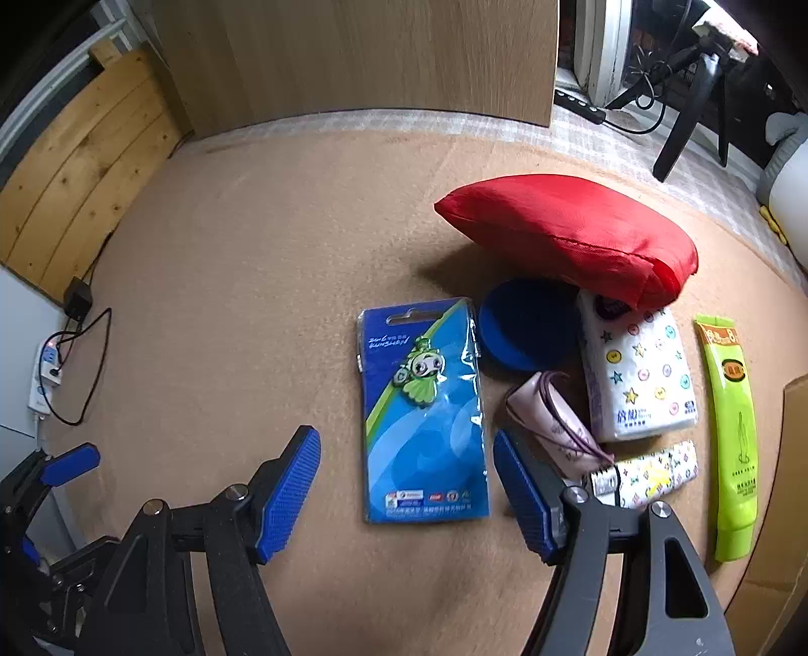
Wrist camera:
To set a sponge in the opposite half of the image from the pink pouch, should the robot put it in the right or left half? Return JSON. Answer: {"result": "left"}
Counting pixel columns from the left edge, does the pink pouch come after the middle column? Return JSON. Answer: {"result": "yes"}
